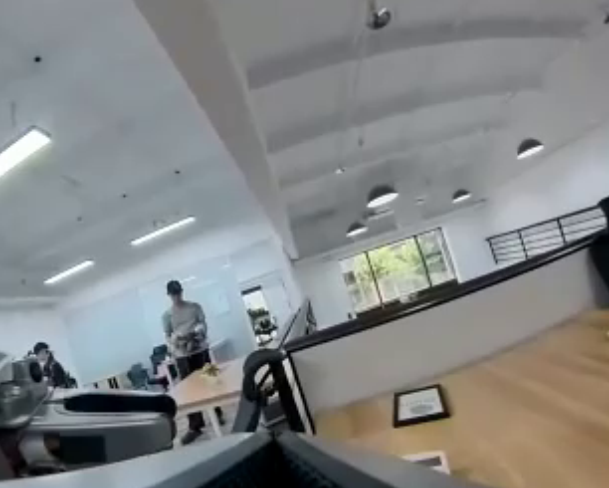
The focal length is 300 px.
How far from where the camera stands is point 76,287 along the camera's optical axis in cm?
541.7

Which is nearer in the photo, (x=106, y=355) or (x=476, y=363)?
(x=476, y=363)

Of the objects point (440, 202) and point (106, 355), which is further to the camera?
point (440, 202)

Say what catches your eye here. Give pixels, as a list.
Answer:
- calculator (426, 463)

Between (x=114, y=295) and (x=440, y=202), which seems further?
(x=440, y=202)

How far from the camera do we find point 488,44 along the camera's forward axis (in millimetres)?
3819

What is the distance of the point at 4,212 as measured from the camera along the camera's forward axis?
11.054 ft

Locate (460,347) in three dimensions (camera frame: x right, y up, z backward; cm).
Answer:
(57.0, -35.7, -98.5)

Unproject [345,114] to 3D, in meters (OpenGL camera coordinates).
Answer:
(0.664, 2.092, -4.786)

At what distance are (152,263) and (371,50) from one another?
5.33m

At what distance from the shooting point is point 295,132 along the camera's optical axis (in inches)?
190.48

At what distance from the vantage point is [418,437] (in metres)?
0.62

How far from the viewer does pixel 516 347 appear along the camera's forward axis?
3.086 feet

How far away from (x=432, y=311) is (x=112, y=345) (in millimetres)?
6272

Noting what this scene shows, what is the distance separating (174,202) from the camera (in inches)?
219.38

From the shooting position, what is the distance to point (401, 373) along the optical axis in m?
0.98

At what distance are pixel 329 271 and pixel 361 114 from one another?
10.329 feet

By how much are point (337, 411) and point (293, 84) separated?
3893mm
